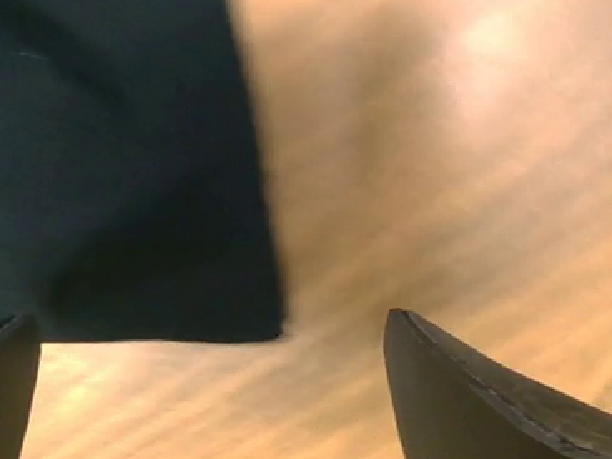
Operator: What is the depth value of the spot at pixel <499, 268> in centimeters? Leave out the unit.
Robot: 16.5
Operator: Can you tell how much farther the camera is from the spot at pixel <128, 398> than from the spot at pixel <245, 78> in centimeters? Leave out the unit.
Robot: 3.0
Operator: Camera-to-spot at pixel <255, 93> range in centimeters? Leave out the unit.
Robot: 14.5
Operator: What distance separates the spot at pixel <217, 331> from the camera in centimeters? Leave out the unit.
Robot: 16.7
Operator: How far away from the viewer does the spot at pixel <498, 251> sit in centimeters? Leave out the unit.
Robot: 16.4
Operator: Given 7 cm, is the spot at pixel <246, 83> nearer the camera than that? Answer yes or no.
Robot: No.
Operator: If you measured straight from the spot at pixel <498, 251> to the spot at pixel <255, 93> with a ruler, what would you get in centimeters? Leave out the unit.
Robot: 7.0
